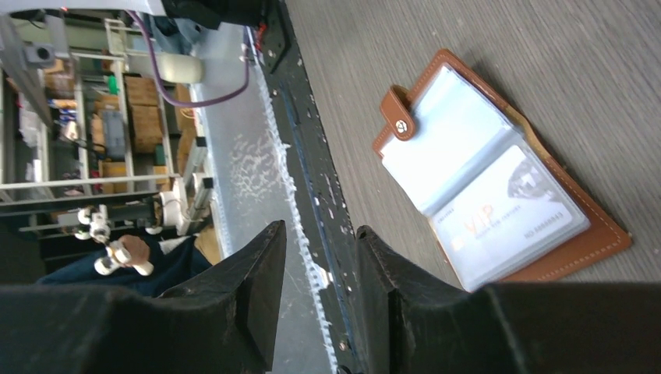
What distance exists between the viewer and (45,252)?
3554mm

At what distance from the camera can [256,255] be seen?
10.4 centimetres

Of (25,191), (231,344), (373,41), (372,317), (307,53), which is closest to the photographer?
(231,344)

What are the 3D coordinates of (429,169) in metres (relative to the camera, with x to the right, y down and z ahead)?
(0.077, -0.016, 0.252)

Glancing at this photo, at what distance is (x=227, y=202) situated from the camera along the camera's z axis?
747 mm

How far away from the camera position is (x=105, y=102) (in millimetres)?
3663

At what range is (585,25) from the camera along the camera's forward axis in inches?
6.88

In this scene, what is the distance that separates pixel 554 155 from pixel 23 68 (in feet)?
3.34

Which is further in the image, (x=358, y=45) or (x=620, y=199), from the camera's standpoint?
(x=358, y=45)

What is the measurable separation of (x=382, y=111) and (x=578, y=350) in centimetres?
24.9

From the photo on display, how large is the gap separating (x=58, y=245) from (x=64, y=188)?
782mm

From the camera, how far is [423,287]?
0.261 feet

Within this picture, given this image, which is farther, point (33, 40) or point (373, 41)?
point (33, 40)

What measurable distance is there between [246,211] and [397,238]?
1.329 ft

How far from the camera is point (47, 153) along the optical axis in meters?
3.26

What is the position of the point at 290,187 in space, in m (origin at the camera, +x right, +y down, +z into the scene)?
(-0.051, -0.005, 0.476)

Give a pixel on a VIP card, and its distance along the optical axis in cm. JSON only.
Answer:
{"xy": [510, 218], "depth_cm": 20.2}

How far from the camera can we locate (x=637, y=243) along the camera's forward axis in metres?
0.17
